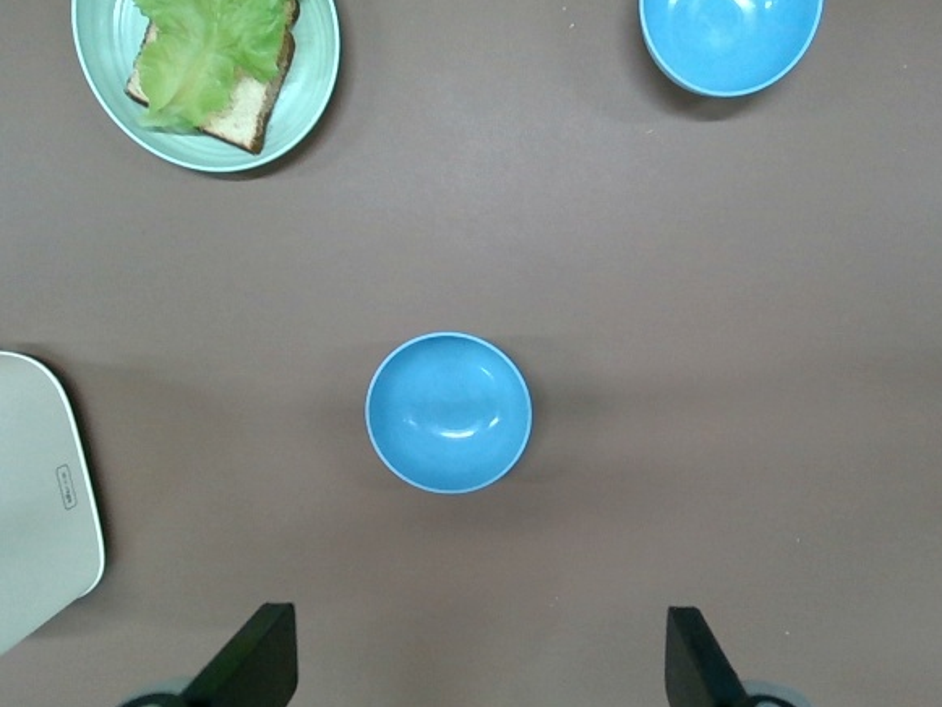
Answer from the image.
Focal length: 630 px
the blue bowl at pixel (448,409) width estimate (metres): 0.136
distance from camera to the green bowl at pixel (109,26) (metres): 0.484
the blue bowl at pixel (448,409) z-depth (metres): 0.550
